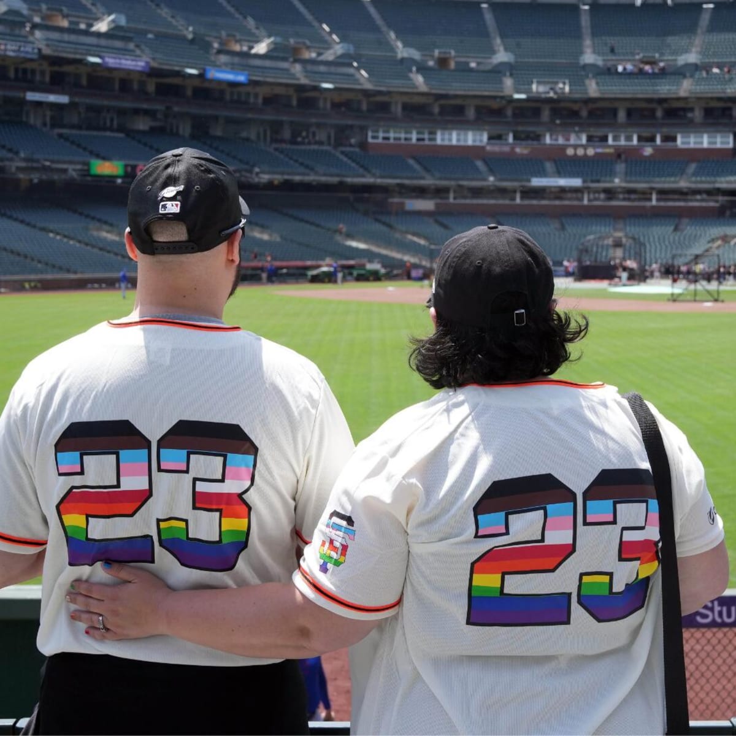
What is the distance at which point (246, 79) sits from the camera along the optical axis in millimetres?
60562

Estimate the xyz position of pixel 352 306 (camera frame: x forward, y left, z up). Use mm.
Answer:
(32000, 609, 2400)

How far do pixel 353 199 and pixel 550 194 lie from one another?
1669 centimetres

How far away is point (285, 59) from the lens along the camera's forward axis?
63750 millimetres

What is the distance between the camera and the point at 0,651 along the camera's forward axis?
364cm

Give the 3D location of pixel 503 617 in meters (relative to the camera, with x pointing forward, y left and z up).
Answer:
(2.03, -0.33, -0.62)

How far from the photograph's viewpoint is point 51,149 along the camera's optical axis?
178 ft

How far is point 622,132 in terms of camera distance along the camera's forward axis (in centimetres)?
7050

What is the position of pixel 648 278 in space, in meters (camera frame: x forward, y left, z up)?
(54.25, -18.52, 5.89)

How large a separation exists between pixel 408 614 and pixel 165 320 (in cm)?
107

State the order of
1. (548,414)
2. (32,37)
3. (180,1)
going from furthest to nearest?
1. (180,1)
2. (32,37)
3. (548,414)

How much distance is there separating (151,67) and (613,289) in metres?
34.7

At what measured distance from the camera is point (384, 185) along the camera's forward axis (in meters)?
68.1

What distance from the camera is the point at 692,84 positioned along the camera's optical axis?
68312 millimetres

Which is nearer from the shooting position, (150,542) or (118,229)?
(150,542)

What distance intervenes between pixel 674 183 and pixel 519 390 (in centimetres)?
7157

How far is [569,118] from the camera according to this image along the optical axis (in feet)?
234

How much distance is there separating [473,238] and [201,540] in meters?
1.12

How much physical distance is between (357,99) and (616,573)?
70.5m

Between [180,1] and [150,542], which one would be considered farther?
[180,1]

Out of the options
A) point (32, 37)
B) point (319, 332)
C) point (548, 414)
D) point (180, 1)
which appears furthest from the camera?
point (180, 1)

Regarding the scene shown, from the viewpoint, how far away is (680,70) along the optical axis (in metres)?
70.8

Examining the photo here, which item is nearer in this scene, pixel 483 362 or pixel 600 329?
pixel 483 362
